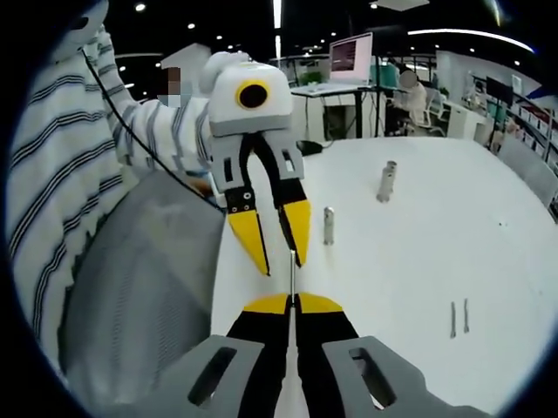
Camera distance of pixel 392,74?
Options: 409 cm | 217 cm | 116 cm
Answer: 116 cm
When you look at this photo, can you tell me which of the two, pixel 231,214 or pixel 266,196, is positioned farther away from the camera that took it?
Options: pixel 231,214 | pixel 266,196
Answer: pixel 266,196
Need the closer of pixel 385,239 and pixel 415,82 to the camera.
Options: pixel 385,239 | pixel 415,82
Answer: pixel 385,239
